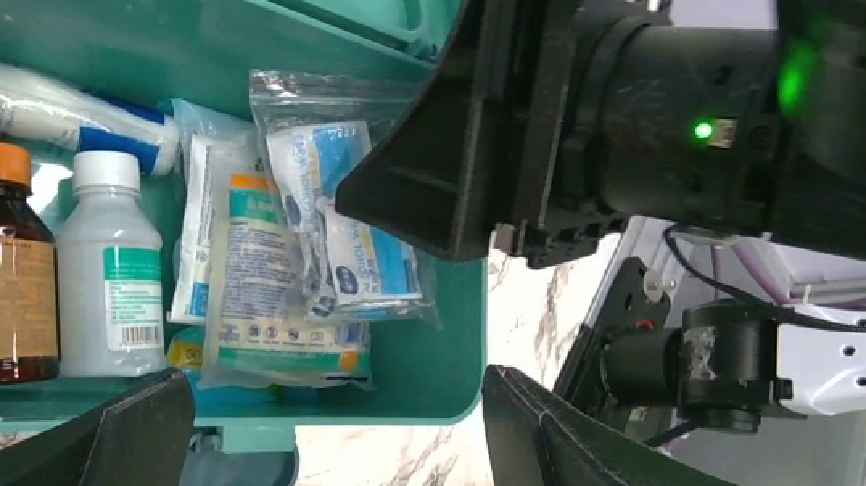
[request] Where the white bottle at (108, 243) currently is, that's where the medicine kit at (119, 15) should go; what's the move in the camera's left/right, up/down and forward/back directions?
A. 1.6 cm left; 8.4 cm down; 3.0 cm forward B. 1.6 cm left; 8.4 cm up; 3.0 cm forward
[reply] A
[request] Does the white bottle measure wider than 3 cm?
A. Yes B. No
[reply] A
